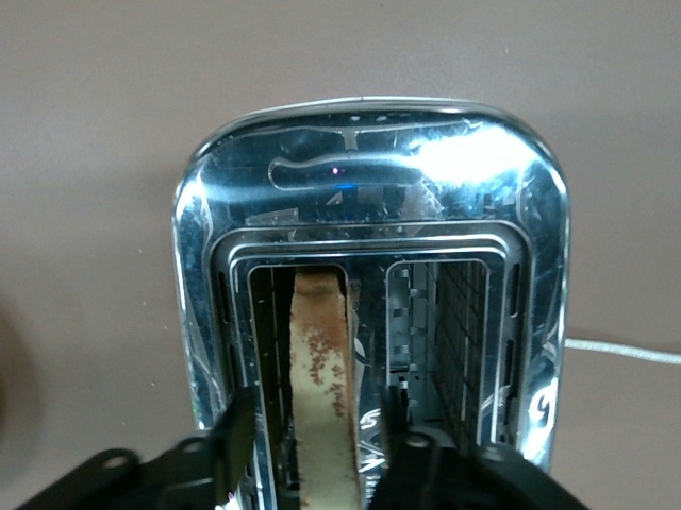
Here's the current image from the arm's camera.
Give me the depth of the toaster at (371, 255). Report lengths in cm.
Around 15.1 cm.
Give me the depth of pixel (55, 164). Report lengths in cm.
Around 33.0 cm.
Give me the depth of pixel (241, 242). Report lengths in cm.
Around 15.1 cm.
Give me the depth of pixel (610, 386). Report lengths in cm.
Around 36.3 cm.
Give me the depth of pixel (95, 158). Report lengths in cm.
Around 32.8 cm.
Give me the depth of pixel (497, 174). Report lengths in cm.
Around 14.1 cm.
